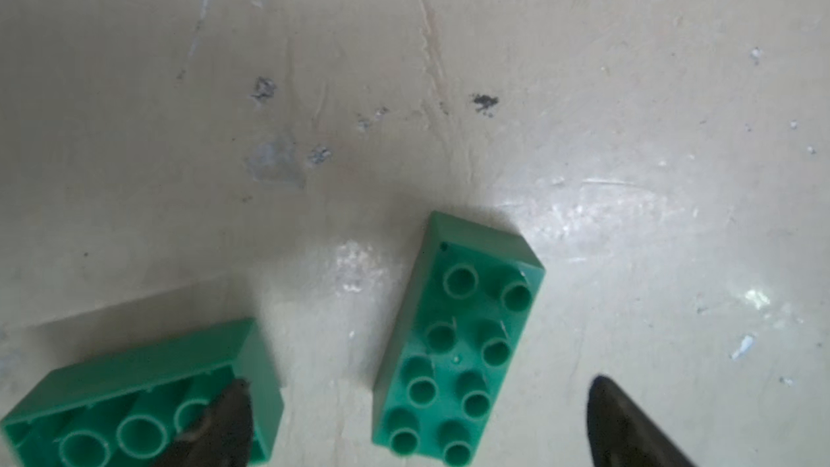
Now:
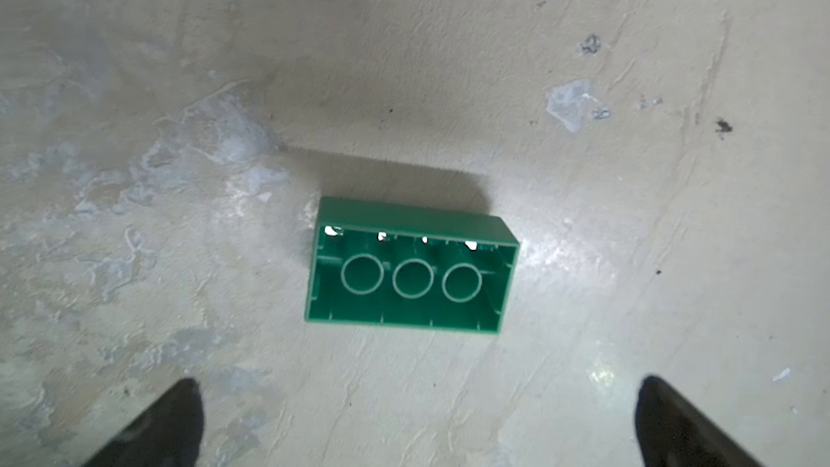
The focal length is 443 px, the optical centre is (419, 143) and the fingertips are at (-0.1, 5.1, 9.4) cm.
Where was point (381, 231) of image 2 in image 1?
[91, 401]
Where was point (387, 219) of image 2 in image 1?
[103, 382]
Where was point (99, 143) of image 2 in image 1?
out of view
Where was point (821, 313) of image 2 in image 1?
[758, 256]
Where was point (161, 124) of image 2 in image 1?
out of view
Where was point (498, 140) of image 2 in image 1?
[219, 234]
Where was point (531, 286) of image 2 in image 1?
[347, 365]
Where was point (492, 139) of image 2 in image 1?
[211, 235]
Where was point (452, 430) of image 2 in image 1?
out of view
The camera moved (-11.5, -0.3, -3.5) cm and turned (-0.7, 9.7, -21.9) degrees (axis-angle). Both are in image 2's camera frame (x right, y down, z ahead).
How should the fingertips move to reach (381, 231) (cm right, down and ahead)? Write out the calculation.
Same point in image 1: (91, 401)
Lens distortion: small
Without the rotation = (91, 401) rotated by (0.7, -9.7, 21.9) degrees = (-131, 259)
Disparity in x = -131 - 381 = -512 px
Pixels from centre = -131 - 419 = -550 px
Depth = (focal length * move right - pixels from centre * move ahead) / disparity = (443 * (-11.5) - (-550) * (-3.5)) / (-512) = (-5094.5 - 1925) / (-512) = -7019.5 / (-512) = 13.7 cm
Right of the camera: about -1.2 cm
Down from the camera: about 2.5 cm
Offset = (right, down, depth) - fingertips = (-1.2, 2.5, 13.7) - (-0.1, 5.1, 9.4) = (-1.1, -2.6, 4.3) cm
Is that point where the fingertips would close? no
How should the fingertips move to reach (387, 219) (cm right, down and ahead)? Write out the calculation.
Same point in image 1: (103, 382)
Lens distortion: small
Without the rotation = (103, 382) rotated by (0.7, -9.7, 21.9) degrees = (-106, 243)
Disparity in x = -106 - 387 = -493 px
Pixels from centre = -106 - 419 = -525 px
Depth = (focal length * move right - pixels from centre * move ahead) / disparity = (443 * (-11.5) - (-525) * (-3.5)) / (-493) = (-5094.5 - 1837.5) / (-493) = -6932 / (-493) = 14.1 cm
Right of the camera: about -1.0 cm
Down from the camera: about 2.2 cm
Offset = (right, down, depth) - fingertips = (-1.0, 2.2, 14.1) - (-0.1, 5.1, 9.4) = (-0.9, -2.9, 4.7) cm
Is that point where the fingertips would close? no
